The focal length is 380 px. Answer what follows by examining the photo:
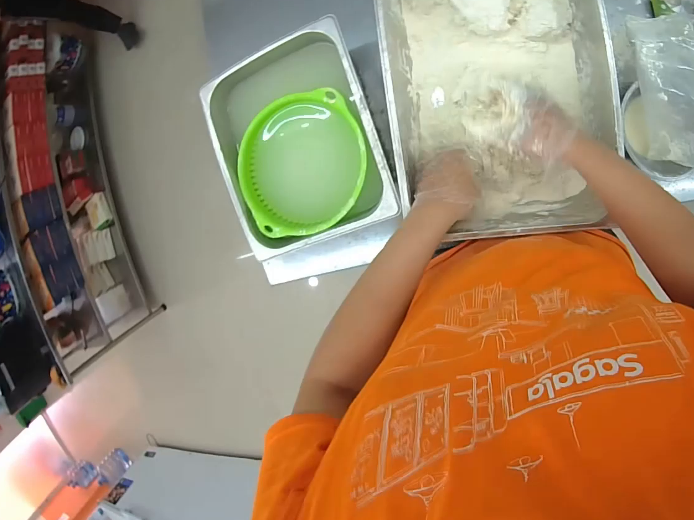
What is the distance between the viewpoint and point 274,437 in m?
0.366

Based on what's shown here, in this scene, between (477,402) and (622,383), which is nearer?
(622,383)

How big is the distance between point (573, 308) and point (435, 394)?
12.9 cm

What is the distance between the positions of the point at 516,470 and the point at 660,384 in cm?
9.7

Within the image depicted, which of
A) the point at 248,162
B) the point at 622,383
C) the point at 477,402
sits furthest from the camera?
the point at 248,162

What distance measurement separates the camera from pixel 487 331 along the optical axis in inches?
11.43

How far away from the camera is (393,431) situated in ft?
0.799

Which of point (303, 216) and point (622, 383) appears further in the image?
point (303, 216)

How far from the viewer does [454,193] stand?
47.4 centimetres

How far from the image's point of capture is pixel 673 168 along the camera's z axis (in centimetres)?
47.6

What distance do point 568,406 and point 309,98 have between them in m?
0.549

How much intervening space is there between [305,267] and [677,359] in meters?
0.681

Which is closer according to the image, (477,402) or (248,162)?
(477,402)

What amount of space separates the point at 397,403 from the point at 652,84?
589mm

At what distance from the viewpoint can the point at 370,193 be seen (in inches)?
22.05

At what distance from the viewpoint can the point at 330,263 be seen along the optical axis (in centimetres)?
75.9

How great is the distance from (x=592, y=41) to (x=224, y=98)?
59.3 centimetres

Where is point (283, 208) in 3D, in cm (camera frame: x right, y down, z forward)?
(-11.3, -9.0, 65.8)

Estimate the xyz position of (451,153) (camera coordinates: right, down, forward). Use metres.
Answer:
(0.145, -0.154, 0.517)

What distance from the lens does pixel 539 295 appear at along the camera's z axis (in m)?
0.301

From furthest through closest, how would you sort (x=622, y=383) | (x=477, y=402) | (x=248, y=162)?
(x=248, y=162)
(x=477, y=402)
(x=622, y=383)

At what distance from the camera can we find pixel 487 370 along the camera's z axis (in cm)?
25.3

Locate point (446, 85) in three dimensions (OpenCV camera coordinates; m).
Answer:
(0.158, -0.301, 0.585)
